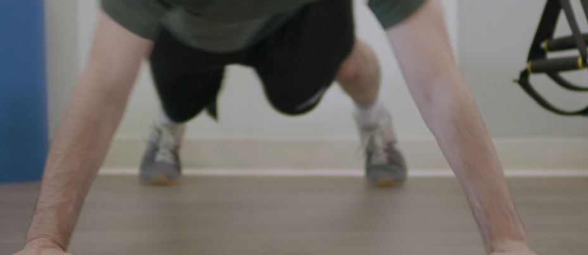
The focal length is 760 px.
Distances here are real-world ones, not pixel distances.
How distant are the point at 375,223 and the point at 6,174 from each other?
143 cm

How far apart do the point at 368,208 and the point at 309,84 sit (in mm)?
420

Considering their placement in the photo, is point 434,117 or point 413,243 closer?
point 434,117

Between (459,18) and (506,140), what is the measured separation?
1.67 feet

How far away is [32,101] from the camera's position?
2.68 m

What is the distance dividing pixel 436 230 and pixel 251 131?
1.32 meters

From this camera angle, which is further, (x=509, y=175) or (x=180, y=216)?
(x=509, y=175)

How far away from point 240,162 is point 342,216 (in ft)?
3.40

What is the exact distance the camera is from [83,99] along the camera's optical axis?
123 centimetres

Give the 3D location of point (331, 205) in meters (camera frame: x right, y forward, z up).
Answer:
(0.11, 2.18, -0.22)

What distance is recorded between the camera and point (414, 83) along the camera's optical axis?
1.29m

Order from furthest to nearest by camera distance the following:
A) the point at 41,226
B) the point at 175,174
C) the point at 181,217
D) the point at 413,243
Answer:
the point at 175,174
the point at 181,217
the point at 413,243
the point at 41,226

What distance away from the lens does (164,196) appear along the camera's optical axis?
2.34 meters

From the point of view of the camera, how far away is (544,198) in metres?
2.36

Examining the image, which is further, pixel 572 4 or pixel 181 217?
pixel 572 4

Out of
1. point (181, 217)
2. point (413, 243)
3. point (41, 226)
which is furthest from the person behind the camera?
point (181, 217)

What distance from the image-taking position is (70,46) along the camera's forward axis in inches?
116

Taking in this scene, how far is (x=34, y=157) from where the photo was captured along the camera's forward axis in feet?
8.84

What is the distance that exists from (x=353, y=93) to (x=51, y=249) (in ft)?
4.32

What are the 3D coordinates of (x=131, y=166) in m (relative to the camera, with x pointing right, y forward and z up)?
(-0.64, 2.96, -0.15)

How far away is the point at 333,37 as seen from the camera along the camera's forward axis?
6.10 feet

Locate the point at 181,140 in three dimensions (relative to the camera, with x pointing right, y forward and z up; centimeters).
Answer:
(-40, 271, -5)

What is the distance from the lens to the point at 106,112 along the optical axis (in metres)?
1.25
